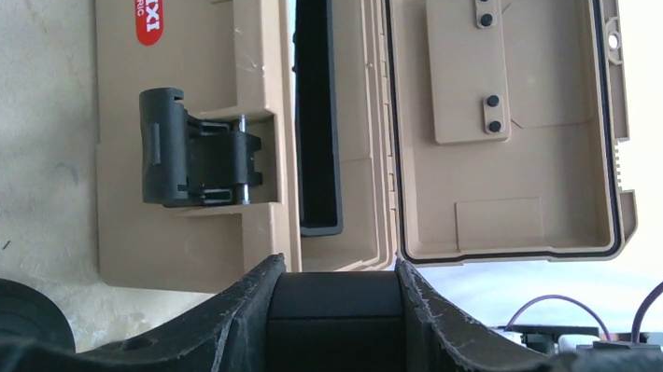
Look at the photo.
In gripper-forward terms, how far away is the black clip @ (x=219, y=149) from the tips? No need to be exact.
9 cm
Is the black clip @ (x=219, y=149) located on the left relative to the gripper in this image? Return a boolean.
true
